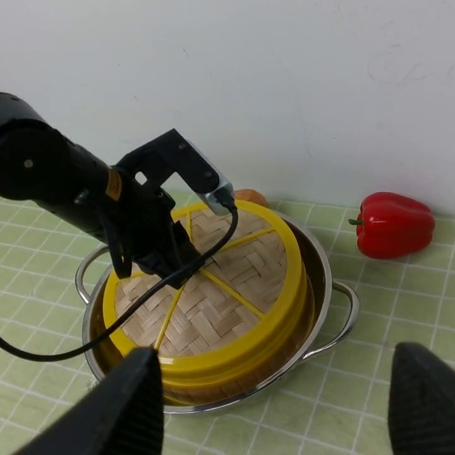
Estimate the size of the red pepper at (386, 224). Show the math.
Actual size ~ 8.9 cm
Edge pixels: (357, 234), (430, 211)
Size in the image = sqrt((430 - 357)**2 + (234 - 211)**2) = 77 px
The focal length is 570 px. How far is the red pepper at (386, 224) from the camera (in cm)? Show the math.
Distance = focal length * actual size / size in the image = 570 * 8.9 / 77 = 65.9 cm
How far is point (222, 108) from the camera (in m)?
0.733
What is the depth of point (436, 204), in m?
0.718
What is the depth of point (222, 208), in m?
0.541
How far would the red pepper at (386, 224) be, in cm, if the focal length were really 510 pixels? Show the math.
Distance = focal length * actual size / size in the image = 510 * 8.9 / 77 = 58.9 cm
